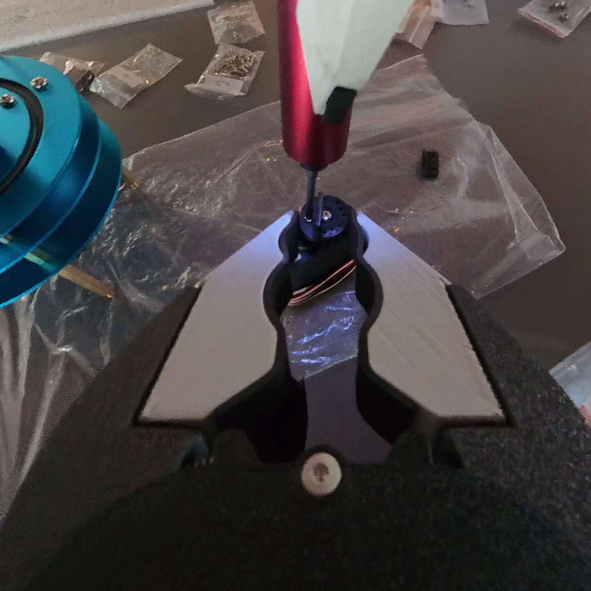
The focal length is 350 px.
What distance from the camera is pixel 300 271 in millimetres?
152

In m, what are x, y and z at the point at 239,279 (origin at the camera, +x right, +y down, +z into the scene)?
(-0.015, -0.006, 0.099)

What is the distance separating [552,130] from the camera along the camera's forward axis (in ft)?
0.626

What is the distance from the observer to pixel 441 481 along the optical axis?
0.174 ft

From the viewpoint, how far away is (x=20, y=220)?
0.129 meters

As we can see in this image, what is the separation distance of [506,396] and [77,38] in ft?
1.288

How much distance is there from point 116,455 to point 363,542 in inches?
1.64

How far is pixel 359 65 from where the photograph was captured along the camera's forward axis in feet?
0.191

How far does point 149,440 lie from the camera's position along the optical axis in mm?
66

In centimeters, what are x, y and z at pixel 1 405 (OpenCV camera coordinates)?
(-13.7, 4.9, 18.9)

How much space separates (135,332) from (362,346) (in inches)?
5.78

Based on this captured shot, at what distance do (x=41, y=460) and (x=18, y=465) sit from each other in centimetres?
14.6

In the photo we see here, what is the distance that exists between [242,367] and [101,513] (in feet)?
0.097

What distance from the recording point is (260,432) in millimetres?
165

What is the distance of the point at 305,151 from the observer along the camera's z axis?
0.095m

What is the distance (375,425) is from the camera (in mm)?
80

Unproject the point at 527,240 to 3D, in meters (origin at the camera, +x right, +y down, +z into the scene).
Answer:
(0.125, -0.030, 0.172)

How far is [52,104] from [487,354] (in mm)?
185
